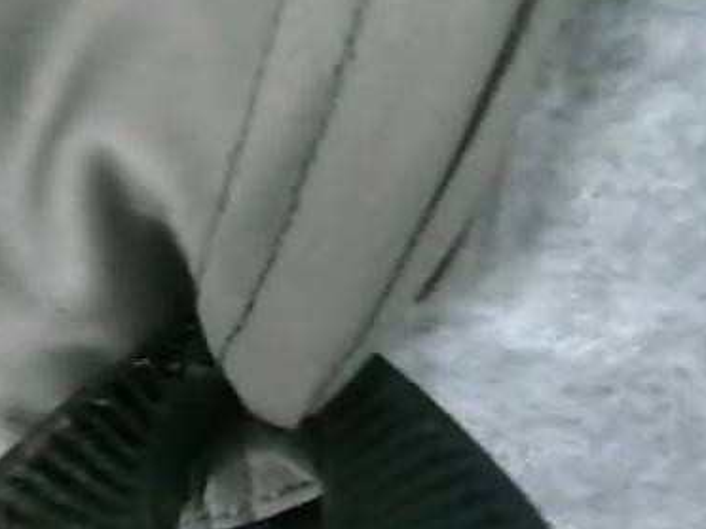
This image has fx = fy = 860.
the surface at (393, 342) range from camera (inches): 5
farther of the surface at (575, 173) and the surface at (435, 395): surface at (435, 395)
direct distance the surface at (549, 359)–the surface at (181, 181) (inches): 2
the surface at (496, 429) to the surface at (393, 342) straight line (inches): 1
